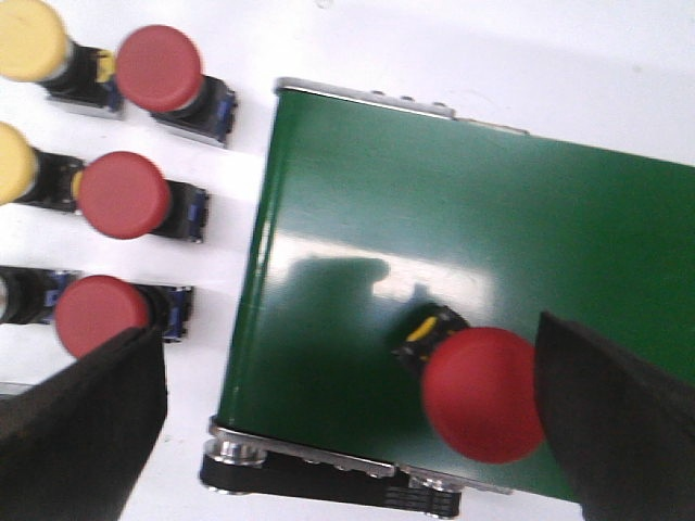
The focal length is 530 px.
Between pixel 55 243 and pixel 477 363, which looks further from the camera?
pixel 55 243

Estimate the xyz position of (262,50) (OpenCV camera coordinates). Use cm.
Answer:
(-5.0, -10.8, 30.9)

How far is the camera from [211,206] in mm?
302

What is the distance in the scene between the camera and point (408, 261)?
0.231 meters

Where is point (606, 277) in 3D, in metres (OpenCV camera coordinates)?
(0.110, 0.017, 0.229)

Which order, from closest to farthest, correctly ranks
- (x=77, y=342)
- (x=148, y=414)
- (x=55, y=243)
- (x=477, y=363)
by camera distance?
(x=148, y=414) → (x=477, y=363) → (x=77, y=342) → (x=55, y=243)

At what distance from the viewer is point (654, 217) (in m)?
0.230

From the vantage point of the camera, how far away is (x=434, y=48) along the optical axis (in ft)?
1.015

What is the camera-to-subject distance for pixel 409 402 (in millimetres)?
226

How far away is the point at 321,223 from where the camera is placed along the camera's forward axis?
23.2 cm

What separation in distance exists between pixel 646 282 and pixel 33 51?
0.281m

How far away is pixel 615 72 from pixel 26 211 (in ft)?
1.123

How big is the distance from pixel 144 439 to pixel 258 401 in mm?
139

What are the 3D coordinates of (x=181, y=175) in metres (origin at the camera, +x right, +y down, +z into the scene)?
(-0.095, -0.035, 0.304)

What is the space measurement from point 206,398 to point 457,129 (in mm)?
196

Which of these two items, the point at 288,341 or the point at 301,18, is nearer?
the point at 288,341

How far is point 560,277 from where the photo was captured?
0.229m

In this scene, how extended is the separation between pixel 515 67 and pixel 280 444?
23.7 centimetres

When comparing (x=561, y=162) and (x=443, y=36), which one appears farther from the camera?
(x=443, y=36)

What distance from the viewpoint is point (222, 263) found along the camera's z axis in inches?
11.81

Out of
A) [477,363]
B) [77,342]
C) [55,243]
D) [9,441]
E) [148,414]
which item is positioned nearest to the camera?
[9,441]

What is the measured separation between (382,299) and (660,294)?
118 millimetres

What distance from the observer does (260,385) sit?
0.746 ft
